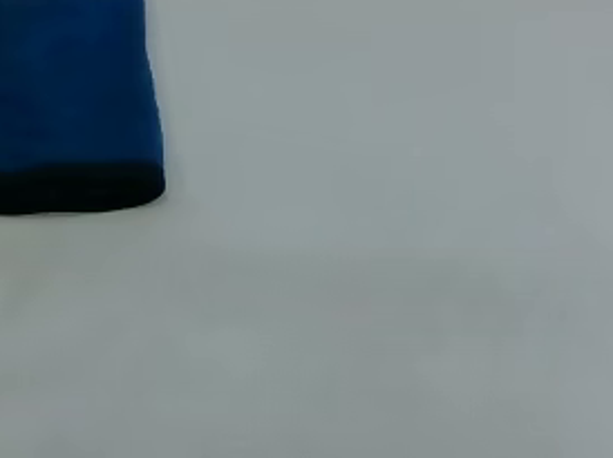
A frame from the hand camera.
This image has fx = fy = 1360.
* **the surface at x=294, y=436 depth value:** 0.502 m.
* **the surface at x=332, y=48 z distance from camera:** 0.607 m.
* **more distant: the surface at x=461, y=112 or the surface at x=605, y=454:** The surface at x=461, y=112.
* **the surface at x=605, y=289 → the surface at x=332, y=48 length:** 0.159 m.
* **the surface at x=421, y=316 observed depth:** 0.537 m.
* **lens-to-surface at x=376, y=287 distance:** 0.542 m.
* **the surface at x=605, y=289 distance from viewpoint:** 0.554 m.
